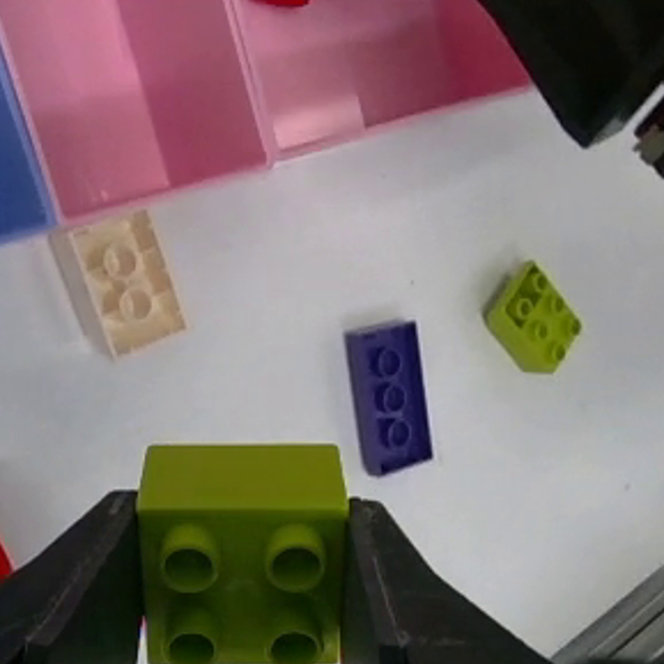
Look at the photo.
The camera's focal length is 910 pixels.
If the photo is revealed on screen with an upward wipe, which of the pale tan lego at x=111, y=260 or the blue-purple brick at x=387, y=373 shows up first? the blue-purple brick
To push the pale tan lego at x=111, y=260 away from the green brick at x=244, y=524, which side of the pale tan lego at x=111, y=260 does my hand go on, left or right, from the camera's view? right
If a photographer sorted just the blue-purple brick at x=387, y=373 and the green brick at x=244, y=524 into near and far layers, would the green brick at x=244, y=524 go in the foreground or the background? the foreground
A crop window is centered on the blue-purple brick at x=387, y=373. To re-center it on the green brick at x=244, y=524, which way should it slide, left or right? left
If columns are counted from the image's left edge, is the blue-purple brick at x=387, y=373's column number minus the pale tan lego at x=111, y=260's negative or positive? positive
